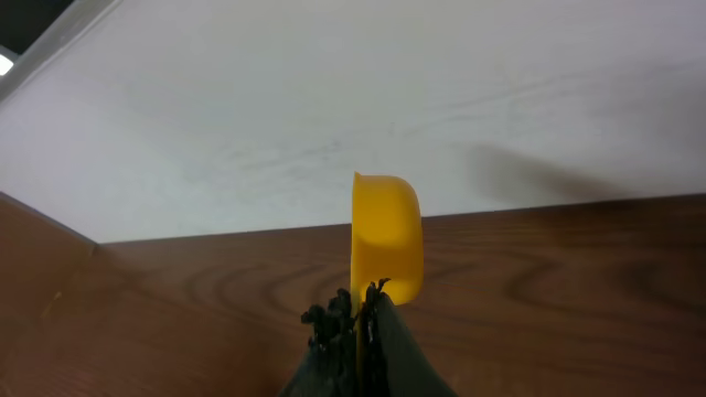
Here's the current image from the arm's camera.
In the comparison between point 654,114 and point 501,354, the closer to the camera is point 654,114.
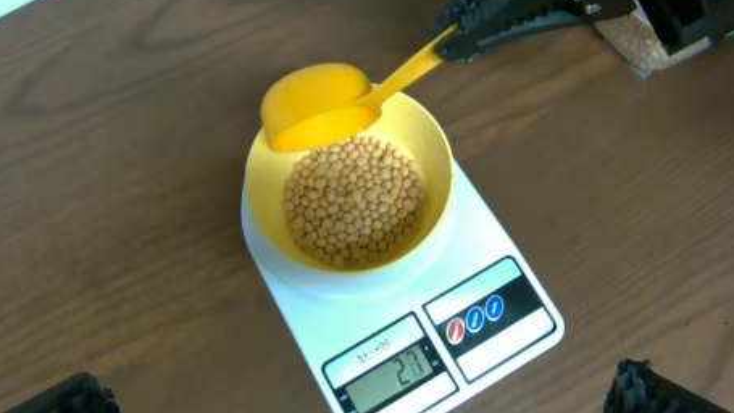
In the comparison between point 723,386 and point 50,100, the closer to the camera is point 723,386.
